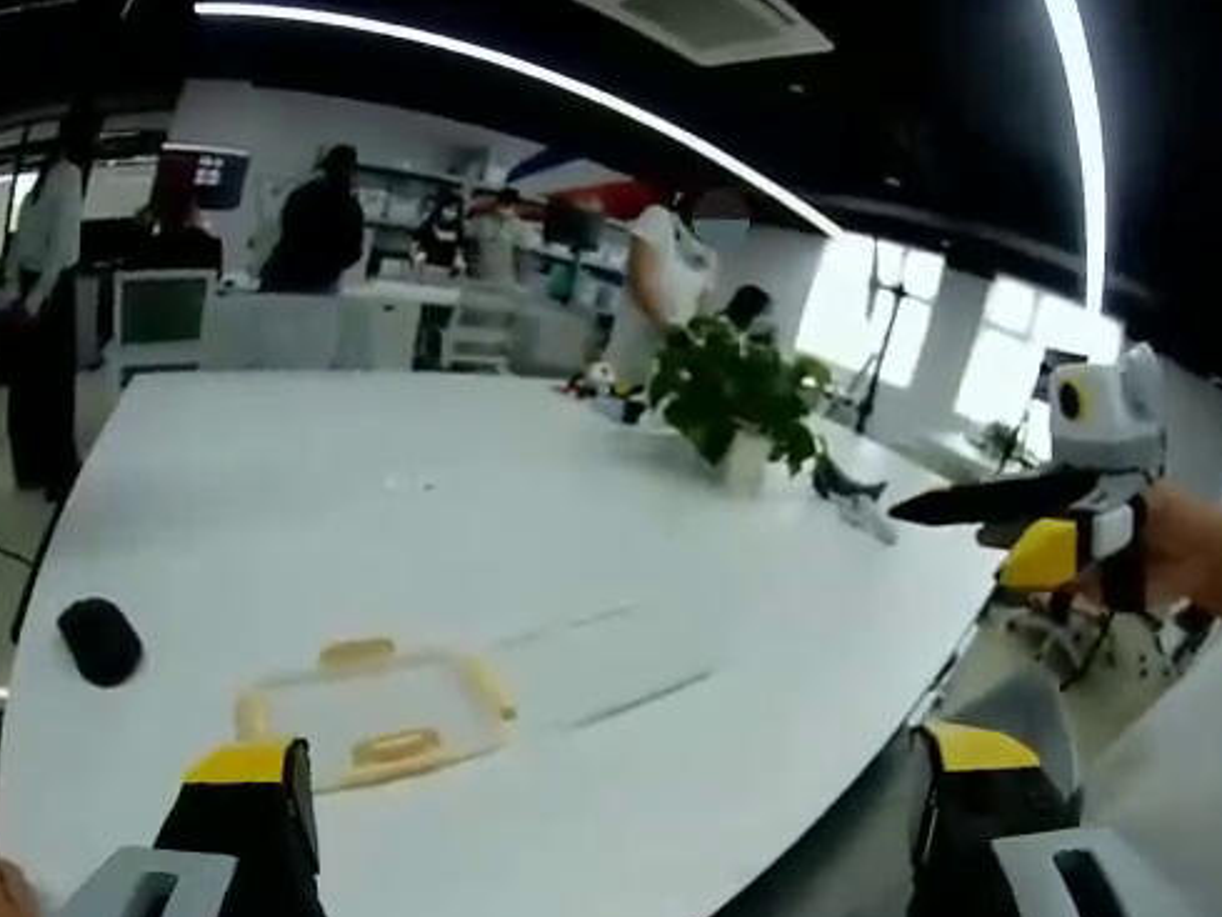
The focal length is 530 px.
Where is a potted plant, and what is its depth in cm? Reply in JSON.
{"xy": [725, 391], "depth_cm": 89.1}
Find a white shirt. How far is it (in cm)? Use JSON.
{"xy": [685, 256], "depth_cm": 180.7}
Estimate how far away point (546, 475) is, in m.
0.827
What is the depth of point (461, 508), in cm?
65.8
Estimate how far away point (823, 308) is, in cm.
549.7
